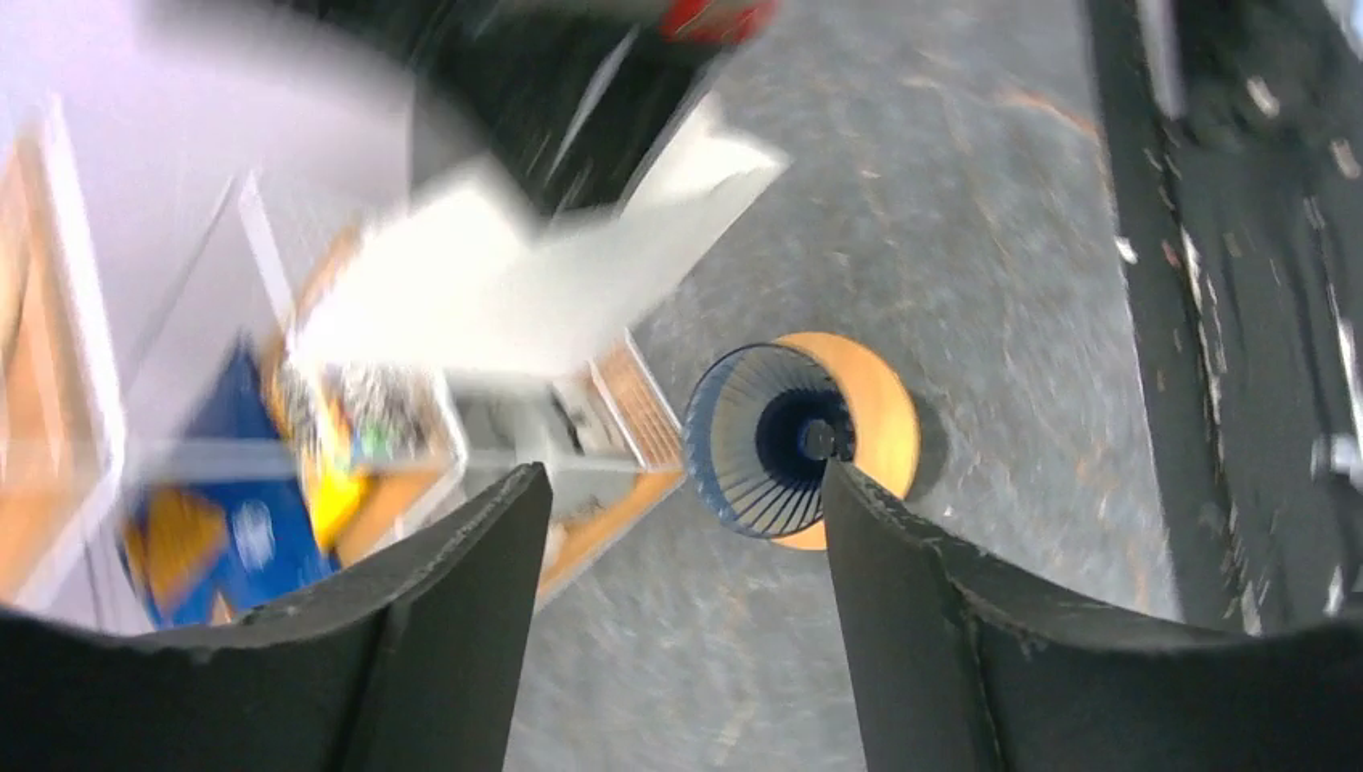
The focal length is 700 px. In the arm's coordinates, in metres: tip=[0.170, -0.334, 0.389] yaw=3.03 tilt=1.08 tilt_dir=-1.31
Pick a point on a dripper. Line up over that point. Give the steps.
Dripper: pixel (769, 438)
Going straight down, the gripper lands at: (1008, 456)
Error right in the image ≈ -0.102 m
Error up in the image ≈ 0.012 m
Image right, in the arm's axes = (cos(yaw), sin(yaw)) = (cos(3.03), sin(3.03)) = (-0.994, 0.111)
Image up, in the arm's axes = (-sin(yaw), cos(yaw)) = (-0.111, -0.994)
Move = error right · image right + error up · image up = -0.102 · (-0.994, 0.111) + 0.012 · (-0.111, -0.994) = (0.100, -0.023) m
Goal = tip + move = (0.170, -0.334) + (0.100, -0.023) = (0.270, -0.357) m
Distance to move = √(0.100² + (-0.023)²) = 0.103 m
Lined up before the move (within 0.02 m)? 0.103 ≥ 0.02, so no
